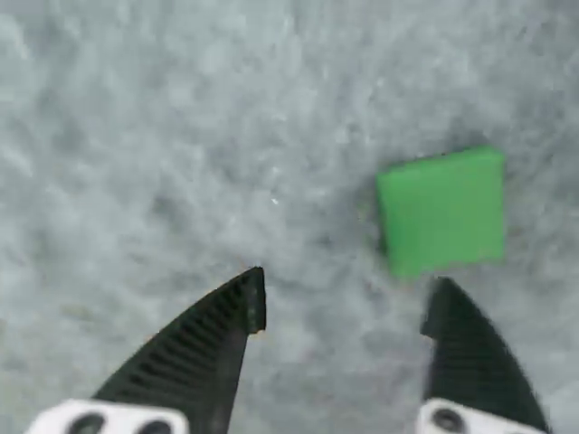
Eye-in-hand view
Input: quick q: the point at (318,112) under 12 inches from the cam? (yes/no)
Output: yes
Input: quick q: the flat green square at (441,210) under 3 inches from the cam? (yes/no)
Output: no
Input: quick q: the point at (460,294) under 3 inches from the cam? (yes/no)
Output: no
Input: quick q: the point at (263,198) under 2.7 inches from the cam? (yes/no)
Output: no
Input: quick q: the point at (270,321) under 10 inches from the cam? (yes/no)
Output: yes
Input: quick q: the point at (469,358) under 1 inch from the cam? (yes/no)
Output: no
